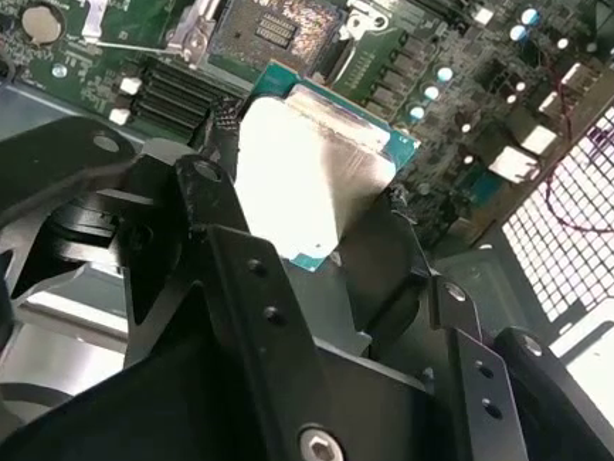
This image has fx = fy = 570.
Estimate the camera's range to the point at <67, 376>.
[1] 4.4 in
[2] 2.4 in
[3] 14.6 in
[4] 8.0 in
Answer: 3
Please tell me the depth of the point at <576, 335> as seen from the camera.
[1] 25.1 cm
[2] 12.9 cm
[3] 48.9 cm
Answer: 1
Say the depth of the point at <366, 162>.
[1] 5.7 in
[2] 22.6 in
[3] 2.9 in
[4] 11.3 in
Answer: 1
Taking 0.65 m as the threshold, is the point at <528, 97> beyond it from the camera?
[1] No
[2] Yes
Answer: 1
